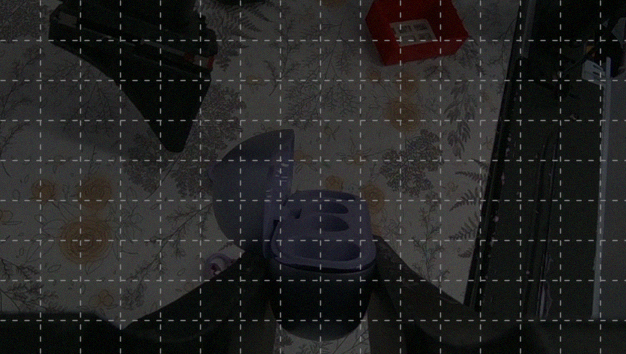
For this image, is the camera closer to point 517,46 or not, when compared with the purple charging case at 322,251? No
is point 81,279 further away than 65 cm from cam No
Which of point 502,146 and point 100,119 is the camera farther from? Point 502,146
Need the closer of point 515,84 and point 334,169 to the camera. Point 334,169
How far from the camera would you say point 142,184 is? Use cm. 38.7 cm
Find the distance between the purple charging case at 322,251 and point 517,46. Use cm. 53.8 cm
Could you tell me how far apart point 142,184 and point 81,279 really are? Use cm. 9.2 cm
